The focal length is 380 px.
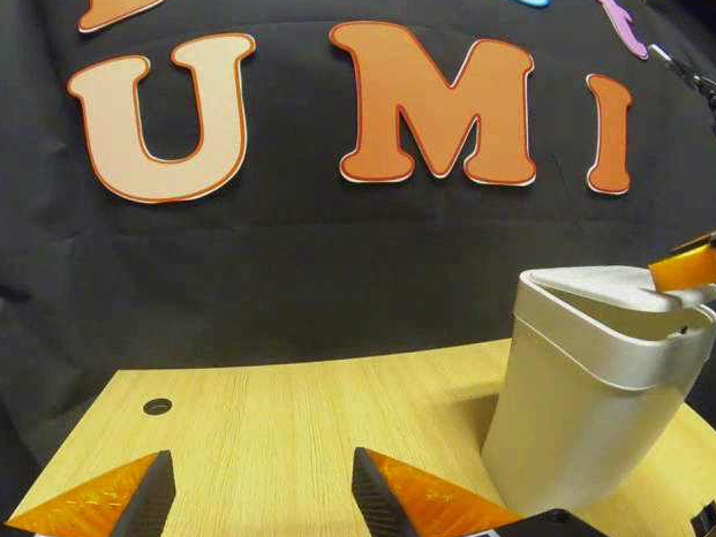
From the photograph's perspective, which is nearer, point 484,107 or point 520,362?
point 520,362

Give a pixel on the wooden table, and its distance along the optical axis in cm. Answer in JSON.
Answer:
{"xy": [271, 418], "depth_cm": 51.9}

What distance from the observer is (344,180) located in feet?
1.88

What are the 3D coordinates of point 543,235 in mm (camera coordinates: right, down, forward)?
(385, -81, 688)

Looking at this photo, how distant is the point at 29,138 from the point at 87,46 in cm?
21.2

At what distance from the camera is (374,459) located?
0.13 metres

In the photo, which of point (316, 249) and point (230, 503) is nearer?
point (230, 503)

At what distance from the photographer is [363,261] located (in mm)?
634

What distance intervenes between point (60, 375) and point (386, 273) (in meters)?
0.66

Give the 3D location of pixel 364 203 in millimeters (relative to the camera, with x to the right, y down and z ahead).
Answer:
(14, -120, 597)

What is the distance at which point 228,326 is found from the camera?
620mm

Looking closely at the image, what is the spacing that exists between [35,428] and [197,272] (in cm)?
47.8

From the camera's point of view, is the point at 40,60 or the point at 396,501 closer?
the point at 396,501

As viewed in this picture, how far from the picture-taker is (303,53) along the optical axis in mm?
485

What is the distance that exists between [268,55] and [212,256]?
0.39 meters

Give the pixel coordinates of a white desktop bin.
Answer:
(587,406)

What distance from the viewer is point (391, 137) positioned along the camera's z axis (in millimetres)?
560

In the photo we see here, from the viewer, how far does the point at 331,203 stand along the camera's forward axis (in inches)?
22.99

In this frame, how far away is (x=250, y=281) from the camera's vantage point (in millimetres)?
600
